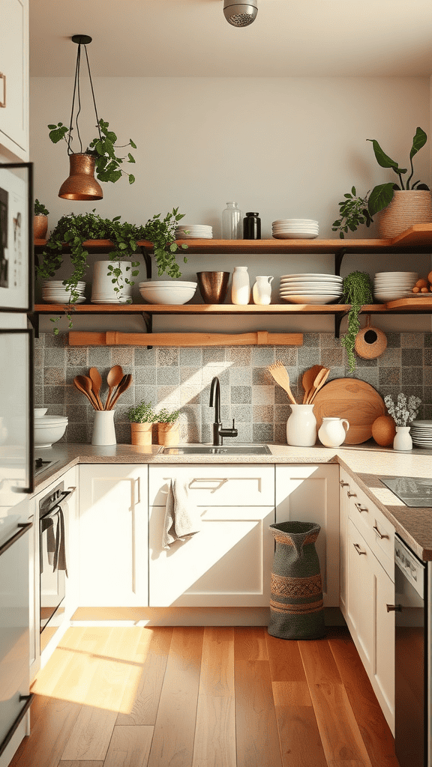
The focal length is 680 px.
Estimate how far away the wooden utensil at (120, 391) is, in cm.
364.1
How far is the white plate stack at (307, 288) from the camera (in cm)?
343.6
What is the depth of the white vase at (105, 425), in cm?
353.7
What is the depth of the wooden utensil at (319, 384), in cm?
363.0
